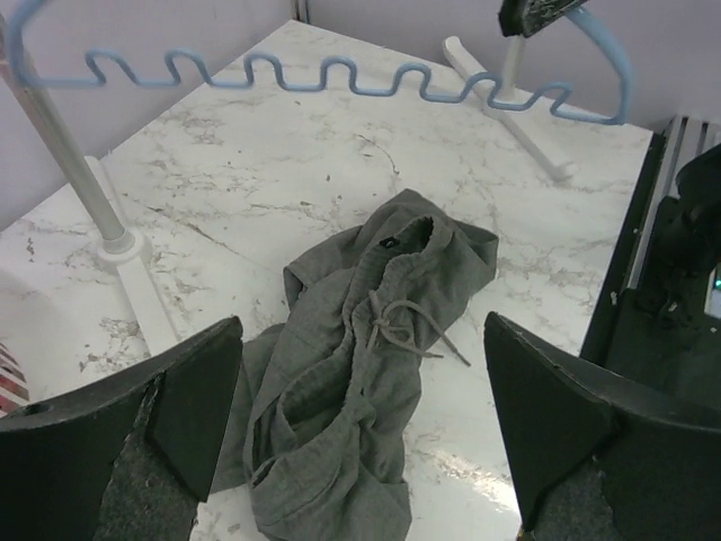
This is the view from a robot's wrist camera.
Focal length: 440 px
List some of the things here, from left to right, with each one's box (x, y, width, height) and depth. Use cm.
- red and white striped object: [0, 343, 29, 75]; 40.2 cm
- blue and white clothes rack: [0, 0, 632, 355]; 52.3 cm
- gray cloth garment: [214, 190, 284, 351]; 40.4 cm

